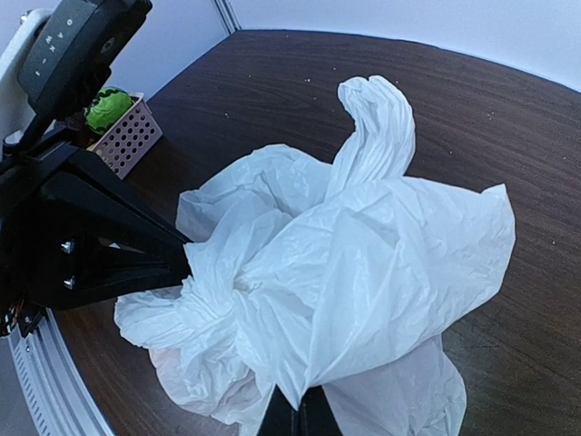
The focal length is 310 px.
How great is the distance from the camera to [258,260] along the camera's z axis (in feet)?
0.35

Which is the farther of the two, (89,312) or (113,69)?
(113,69)

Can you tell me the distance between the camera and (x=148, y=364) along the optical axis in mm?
267

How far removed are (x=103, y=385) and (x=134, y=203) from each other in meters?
0.28

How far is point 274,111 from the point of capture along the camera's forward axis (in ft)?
1.42

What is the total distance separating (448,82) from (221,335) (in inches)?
17.06

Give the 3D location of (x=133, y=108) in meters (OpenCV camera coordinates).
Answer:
(-0.251, -0.167, 0.415)

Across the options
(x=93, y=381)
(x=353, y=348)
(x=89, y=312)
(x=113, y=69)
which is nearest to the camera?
(x=353, y=348)

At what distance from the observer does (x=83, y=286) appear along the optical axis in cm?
11.6

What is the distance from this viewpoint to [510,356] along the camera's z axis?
18.6cm

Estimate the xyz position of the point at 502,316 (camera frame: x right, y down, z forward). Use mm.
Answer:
(172, 83, 206)

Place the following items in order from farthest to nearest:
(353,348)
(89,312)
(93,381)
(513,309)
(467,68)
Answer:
(467,68), (89,312), (93,381), (513,309), (353,348)

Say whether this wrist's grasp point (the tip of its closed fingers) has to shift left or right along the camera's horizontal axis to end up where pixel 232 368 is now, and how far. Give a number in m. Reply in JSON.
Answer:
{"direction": "left", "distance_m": 0.025}

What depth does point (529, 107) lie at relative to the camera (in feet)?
1.02

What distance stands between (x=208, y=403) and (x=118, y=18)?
14.8 cm

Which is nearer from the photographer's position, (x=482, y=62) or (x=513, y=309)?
(x=513, y=309)

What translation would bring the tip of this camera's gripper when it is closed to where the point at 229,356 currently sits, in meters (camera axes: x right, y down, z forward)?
(-0.026, -0.002, 0.014)

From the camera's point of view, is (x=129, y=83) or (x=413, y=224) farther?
(x=129, y=83)

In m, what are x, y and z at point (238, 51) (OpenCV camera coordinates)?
(-0.125, -0.362, 0.604)

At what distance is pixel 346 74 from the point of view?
0.44 metres

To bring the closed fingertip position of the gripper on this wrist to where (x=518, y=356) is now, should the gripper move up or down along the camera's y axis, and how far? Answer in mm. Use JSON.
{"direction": "down", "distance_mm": 58}

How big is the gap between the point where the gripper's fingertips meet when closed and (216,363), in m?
0.04

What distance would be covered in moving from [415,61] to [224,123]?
31.6 centimetres

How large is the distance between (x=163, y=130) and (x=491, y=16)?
582 millimetres

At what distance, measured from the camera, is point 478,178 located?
0.28m

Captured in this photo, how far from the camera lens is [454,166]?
0.30m
